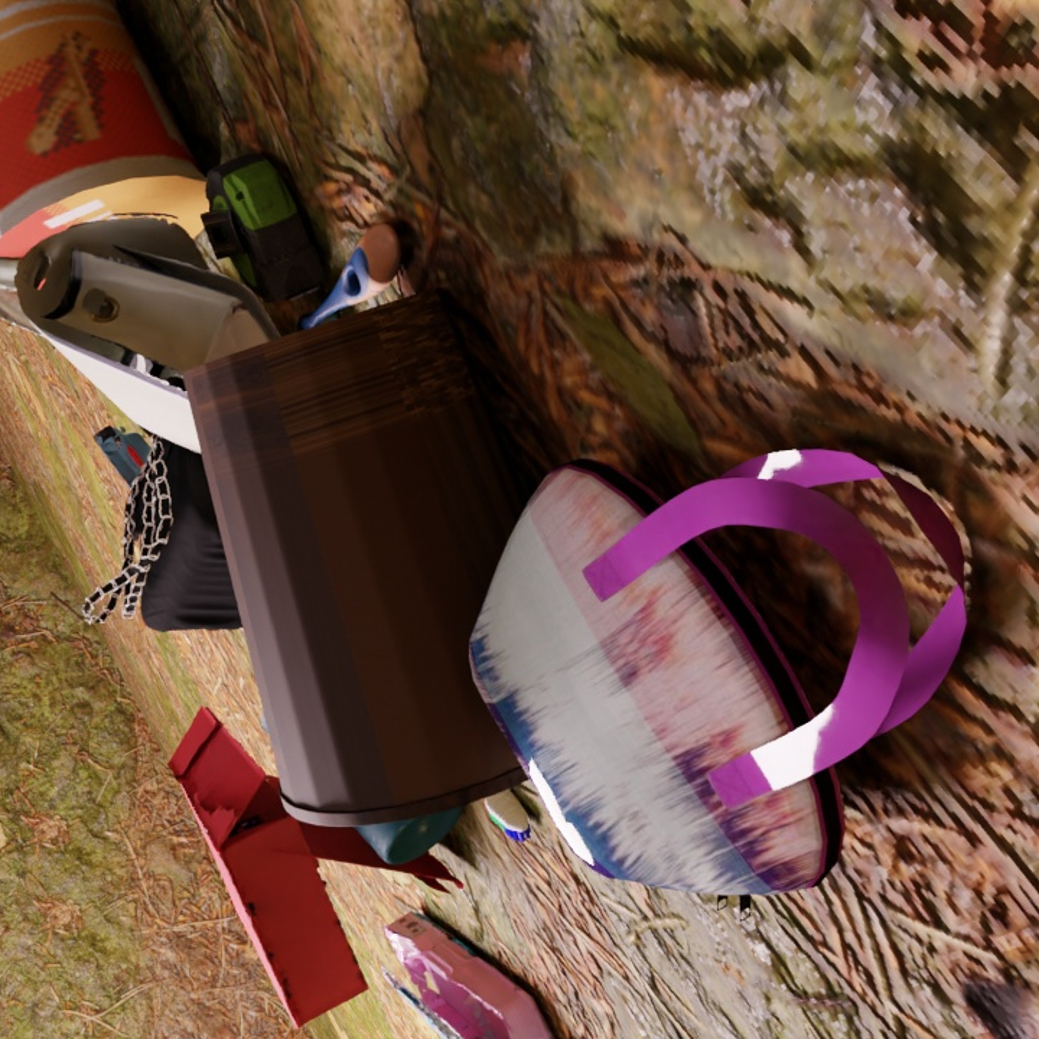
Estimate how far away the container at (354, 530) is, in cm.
49.9
